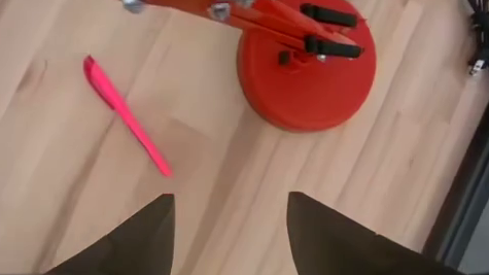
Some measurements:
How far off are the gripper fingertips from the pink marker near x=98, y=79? Around 254 mm to the pink marker near x=98, y=79.
